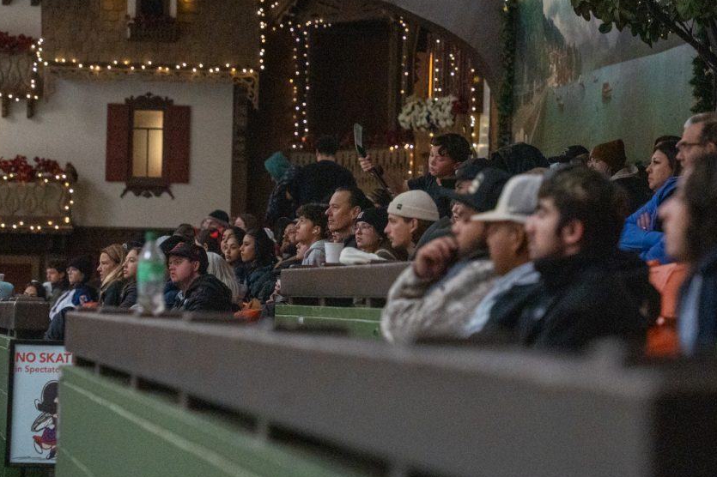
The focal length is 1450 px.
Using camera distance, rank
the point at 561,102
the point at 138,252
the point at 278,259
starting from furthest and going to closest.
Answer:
1. the point at 561,102
2. the point at 278,259
3. the point at 138,252

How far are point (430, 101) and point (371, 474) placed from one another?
712 inches

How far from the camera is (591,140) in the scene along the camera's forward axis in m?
14.1

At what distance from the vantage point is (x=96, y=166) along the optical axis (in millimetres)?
25833

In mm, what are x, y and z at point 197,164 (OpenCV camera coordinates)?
(-2901, -1342, 26184)

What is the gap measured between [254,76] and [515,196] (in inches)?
880

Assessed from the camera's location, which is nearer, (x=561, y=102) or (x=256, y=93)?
(x=561, y=102)

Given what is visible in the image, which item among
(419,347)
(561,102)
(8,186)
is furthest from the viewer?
(8,186)

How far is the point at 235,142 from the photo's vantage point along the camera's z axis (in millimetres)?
26339

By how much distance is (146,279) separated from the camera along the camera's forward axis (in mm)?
4594

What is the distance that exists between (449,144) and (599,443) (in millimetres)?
7236

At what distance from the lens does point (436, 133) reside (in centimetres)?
2026

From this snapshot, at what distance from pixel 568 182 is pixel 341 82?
23397 millimetres

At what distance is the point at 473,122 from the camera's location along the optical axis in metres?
18.8

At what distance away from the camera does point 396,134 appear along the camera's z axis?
22879 mm

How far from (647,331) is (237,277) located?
8.63 m

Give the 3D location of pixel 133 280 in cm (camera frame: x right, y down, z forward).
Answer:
(-157, 29, 1013)

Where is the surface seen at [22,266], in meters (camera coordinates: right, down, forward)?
(-6.03, 0.50, 25.95)

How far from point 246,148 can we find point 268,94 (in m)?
1.19

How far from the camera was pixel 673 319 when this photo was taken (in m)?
3.89

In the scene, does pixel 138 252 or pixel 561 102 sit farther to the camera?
pixel 561 102

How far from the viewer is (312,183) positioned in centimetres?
1186

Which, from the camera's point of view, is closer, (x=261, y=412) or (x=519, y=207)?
(x=261, y=412)
